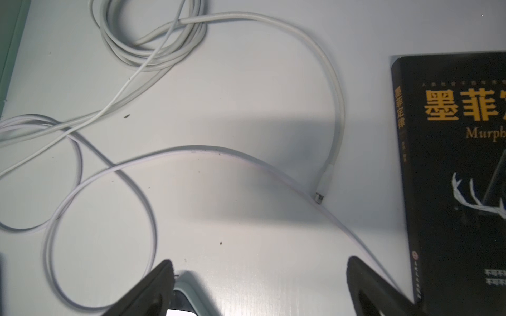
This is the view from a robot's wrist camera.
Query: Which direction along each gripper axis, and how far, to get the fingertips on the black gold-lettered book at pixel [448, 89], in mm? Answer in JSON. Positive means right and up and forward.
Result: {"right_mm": 180, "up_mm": 71, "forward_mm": 115}
